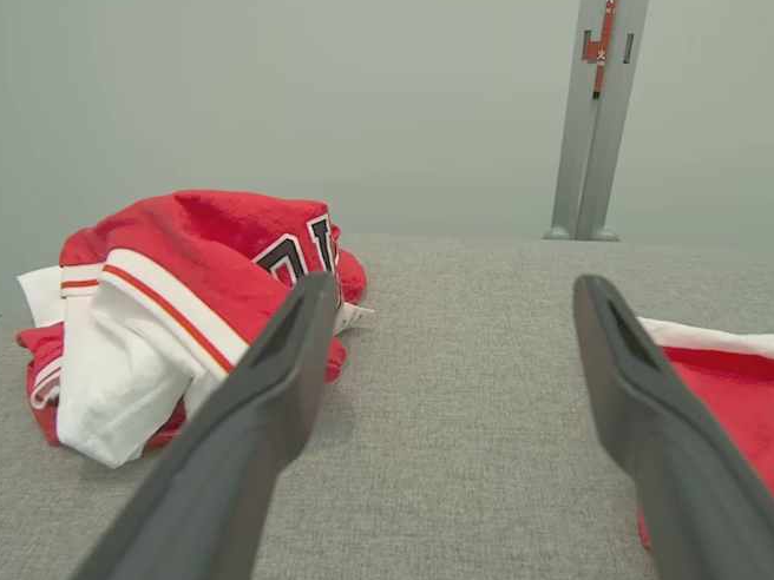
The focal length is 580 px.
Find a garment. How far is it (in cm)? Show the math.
Pixel: (156, 300)
Opposite edges: (29, 396), (324, 207)
Span in the image = sqrt((324 - 29)^2 + (396 - 207)^2) = 350 px
Physical span ≈ 16.1 cm
Distance from the camera = focal length * physical span / span in the image = 580 * 16.1 / 350 = 26.7 cm
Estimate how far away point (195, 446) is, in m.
0.070
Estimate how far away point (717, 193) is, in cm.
78.6
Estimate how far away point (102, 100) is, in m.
0.715
